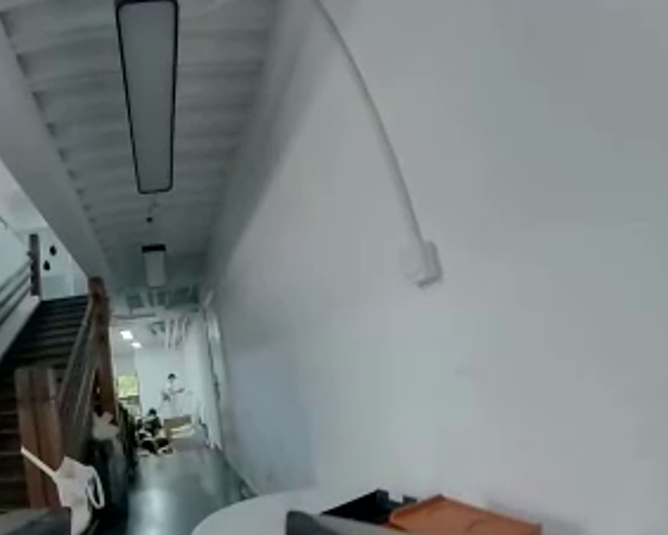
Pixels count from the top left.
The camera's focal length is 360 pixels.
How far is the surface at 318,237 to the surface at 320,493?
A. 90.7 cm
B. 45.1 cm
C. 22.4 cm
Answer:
A
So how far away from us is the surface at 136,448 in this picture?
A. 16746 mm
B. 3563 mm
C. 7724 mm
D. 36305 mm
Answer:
B
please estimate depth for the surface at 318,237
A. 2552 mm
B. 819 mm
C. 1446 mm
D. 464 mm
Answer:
C
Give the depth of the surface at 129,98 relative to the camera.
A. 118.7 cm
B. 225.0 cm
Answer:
A
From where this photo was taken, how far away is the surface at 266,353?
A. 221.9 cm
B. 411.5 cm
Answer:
A
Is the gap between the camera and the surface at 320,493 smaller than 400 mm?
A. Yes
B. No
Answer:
B
